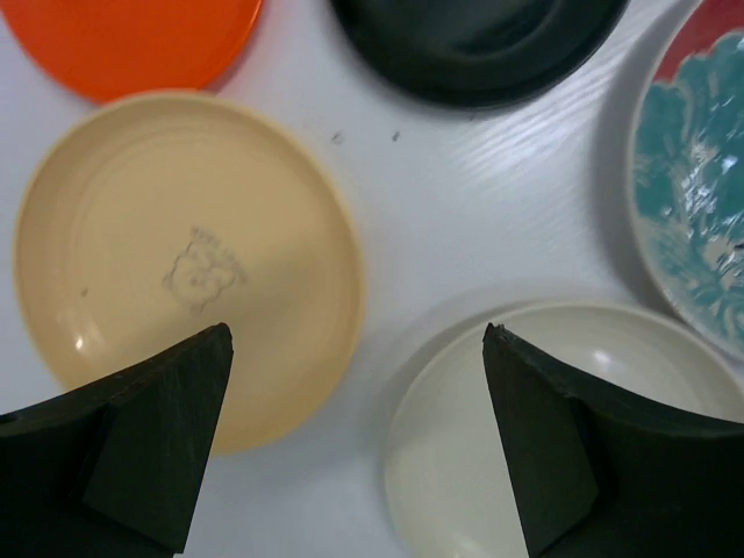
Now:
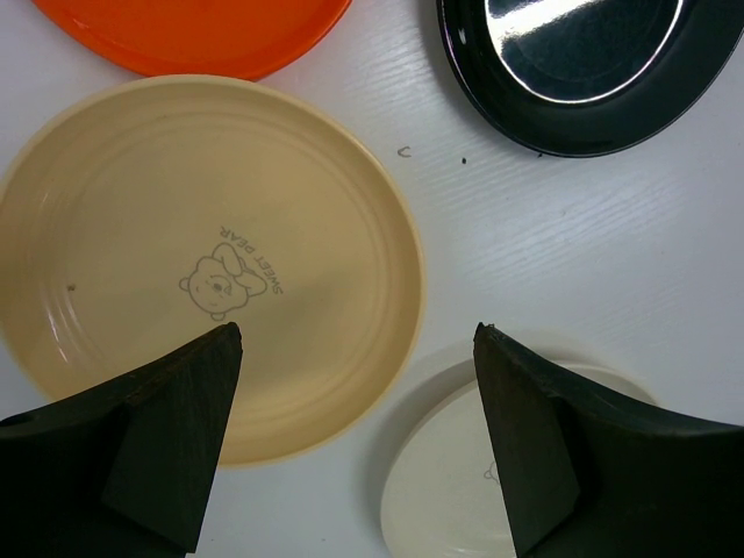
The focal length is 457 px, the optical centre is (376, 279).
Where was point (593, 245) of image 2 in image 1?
[556, 202]
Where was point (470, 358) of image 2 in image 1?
[446, 340]
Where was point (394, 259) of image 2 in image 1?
[339, 236]
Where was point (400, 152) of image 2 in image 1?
[333, 140]
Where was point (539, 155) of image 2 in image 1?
[470, 118]
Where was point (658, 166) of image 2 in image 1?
[608, 107]
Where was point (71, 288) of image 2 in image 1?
[84, 294]
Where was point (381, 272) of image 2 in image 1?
[335, 253]
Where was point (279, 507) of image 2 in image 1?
[278, 516]
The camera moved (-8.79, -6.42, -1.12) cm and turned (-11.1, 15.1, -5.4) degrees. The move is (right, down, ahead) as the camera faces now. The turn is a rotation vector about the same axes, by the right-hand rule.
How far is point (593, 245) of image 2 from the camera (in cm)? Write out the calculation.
Match in image 1: (556, 202)
Lens distortion: small
Corrected for the turn = (556, 202) rotated by (11.1, -15.1, 5.4) degrees = (443, 127)
Disparity in x = 443 - 593 = -150 px
Pixels from centre = 443 - 376 = 67 px
Depth = (focal length × move right - pixels from centre × move ahead) / disparity = (457 × (-8.79) - 67 × (-1.12)) / (-150) = (-4017.03 - (-75.04)) / (-150) = -3941.99 / (-150) = 26.3 cm
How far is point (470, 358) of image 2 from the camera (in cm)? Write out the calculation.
Match in image 1: (446, 340)
Lens distortion: small
Corrected for the turn = (446, 340) rotated by (11.1, -15.1, 5.4) degrees = (323, 251)
Disparity in x = 323 - 470 = -147 px
Pixels from centre = 323 - 376 = -53 px
Depth = (focal length × move right - pixels from centre × move ahead) / disparity = (457 × (-8.79) - (-53) × (-1.12)) / (-147) = (-4017.03 - 59.36) / (-147) = -4076.39 / (-147) = 27.7 cm
